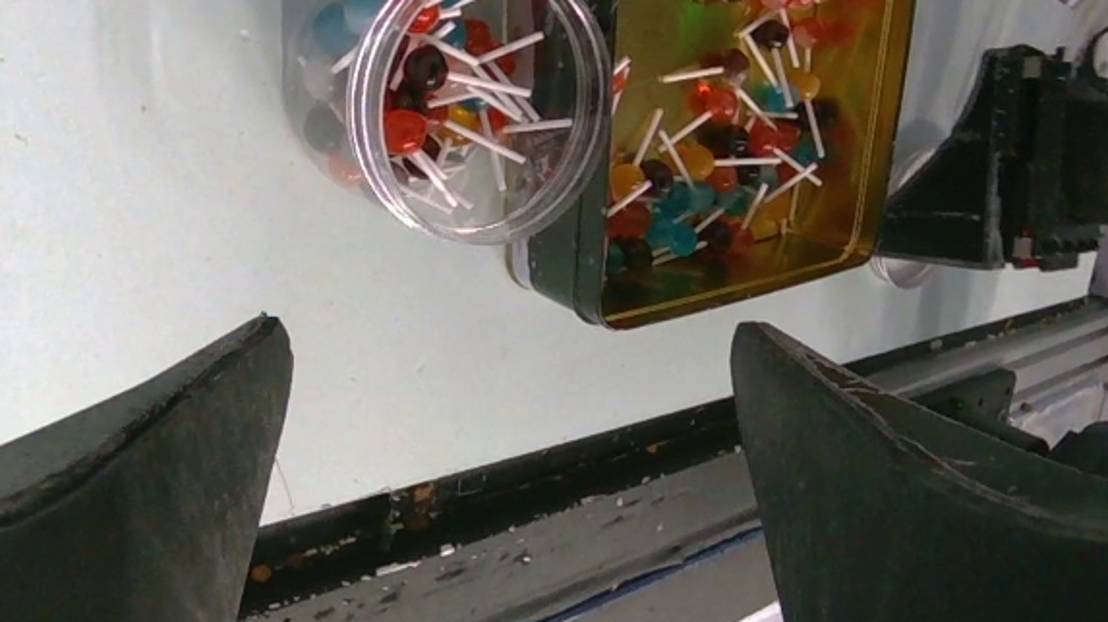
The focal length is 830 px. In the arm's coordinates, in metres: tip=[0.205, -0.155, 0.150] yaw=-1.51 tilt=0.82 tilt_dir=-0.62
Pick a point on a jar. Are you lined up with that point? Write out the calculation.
Jar: at (447, 82)
Where the gripper would land if lowered straight down: (253, 190)
Offset right in the image ≈ 0.052 m
Offset up in the image ≈ 0.034 m
Image right, in the arm's axes = (cos(yaw), sin(yaw)) = (cos(-1.51), sin(-1.51)) = (0.061, -0.998)
Image up, in the arm's axes = (-sin(yaw), cos(yaw)) = (0.998, 0.061)
Move = offset right · image right + offset up · image up = 0.052 · (0.061, -0.998) + 0.034 · (0.998, 0.061) = (0.037, -0.050) m
Target = tip + move = (0.205, -0.155) + (0.037, -0.050) = (0.242, -0.205) m
Distance to move = √(0.037² + (-0.050)²) = 0.062 m
Lined up (within 0.02 m)? 0.062 ≥ 0.02, so no
